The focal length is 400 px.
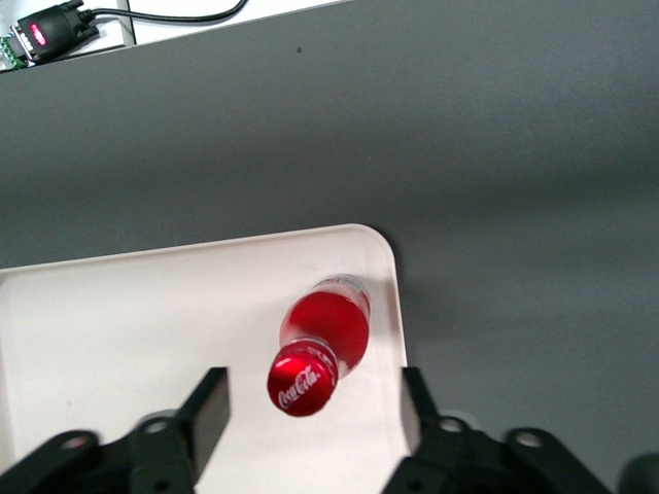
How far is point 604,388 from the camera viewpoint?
320 millimetres

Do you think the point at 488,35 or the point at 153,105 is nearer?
the point at 488,35

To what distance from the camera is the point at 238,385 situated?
0.343m

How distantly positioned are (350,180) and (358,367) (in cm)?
15.7

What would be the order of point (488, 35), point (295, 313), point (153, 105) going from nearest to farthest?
1. point (295, 313)
2. point (488, 35)
3. point (153, 105)

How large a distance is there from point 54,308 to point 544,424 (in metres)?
0.437

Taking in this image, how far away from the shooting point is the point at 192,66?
0.339 metres

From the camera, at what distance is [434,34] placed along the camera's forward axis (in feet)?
1.056

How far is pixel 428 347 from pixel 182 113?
289 mm

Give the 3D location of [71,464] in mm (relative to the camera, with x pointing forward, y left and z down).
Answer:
(90, 60, 50)

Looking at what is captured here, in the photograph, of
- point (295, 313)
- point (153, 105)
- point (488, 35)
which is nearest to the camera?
point (295, 313)

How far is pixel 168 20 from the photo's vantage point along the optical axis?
348 mm

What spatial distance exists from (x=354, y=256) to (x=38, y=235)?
285 mm

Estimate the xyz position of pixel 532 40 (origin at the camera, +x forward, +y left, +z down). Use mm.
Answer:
(316, -160, -167)

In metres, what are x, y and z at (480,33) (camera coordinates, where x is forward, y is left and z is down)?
(0.319, -0.118, -0.174)

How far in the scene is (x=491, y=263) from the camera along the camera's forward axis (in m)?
0.324

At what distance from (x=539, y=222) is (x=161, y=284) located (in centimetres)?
32.3

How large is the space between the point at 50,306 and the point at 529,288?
0.417 m

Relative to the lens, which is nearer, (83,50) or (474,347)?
(474,347)

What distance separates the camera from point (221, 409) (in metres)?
0.138

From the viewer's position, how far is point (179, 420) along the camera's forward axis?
0.359 ft

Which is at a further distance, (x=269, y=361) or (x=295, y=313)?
(x=269, y=361)

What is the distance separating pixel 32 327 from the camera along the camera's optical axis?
1.173ft
